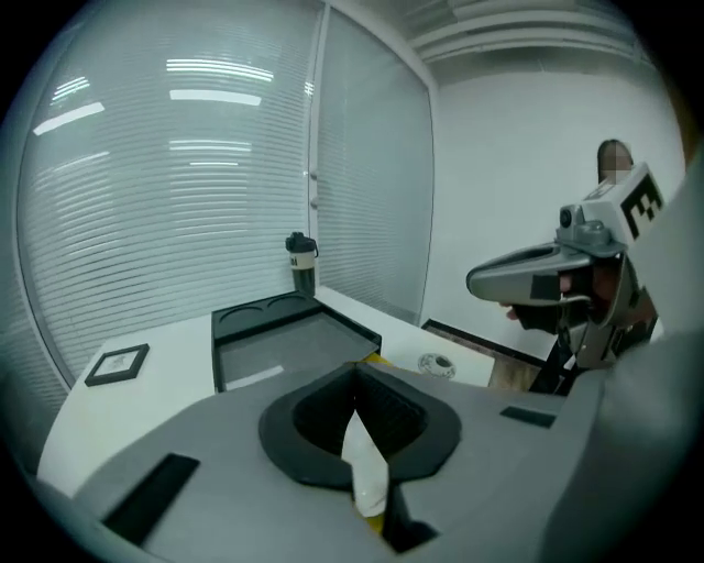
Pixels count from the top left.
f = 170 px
In terms of distance to the camera, which is greater: the spot at (x=372, y=349) or the spot at (x=475, y=356)? The spot at (x=475, y=356)
Measured from the camera, is the spot at (x=408, y=206) farther than the spot at (x=378, y=335)? Yes
If I drew a straight line from the spot at (x=408, y=206) to the spot at (x=475, y=356), how long would it be (mm)? 949 millimeters
Ranking the spot at (x=455, y=324) and the spot at (x=308, y=351) by distance from the camera, which comes out farther? The spot at (x=455, y=324)
